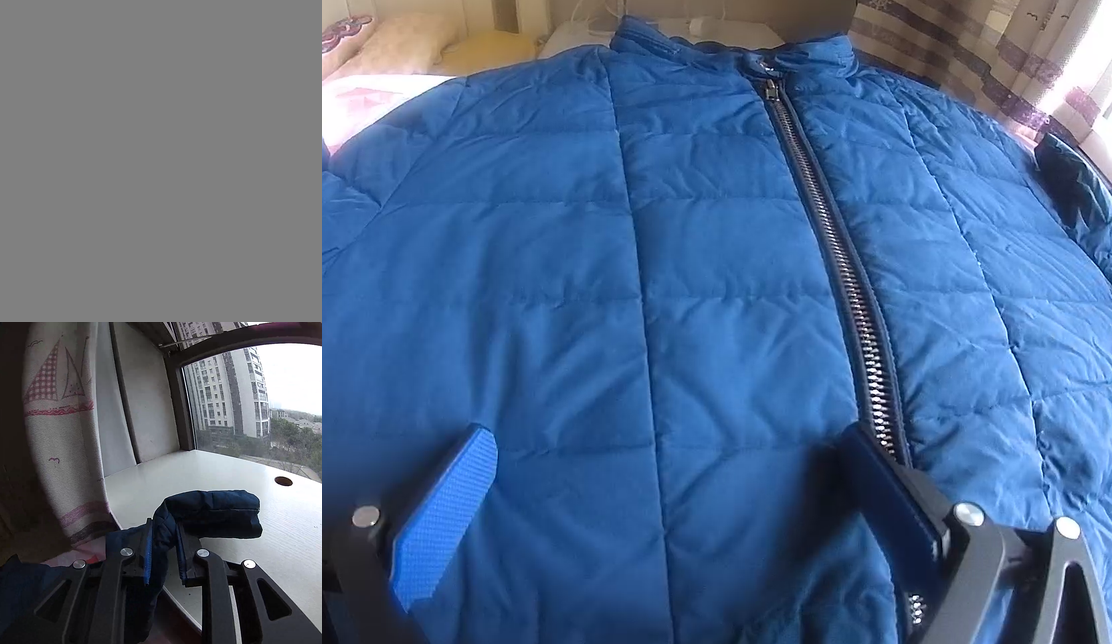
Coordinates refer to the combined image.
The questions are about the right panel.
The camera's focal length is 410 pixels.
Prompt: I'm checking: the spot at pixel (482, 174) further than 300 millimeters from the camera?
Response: no

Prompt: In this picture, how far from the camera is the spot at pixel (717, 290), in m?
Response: 0.135

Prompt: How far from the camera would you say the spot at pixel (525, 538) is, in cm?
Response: 8.3

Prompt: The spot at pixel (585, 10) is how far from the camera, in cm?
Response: 70.9

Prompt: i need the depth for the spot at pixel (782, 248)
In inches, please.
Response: 5.9

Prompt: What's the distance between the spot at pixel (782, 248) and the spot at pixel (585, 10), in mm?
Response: 932

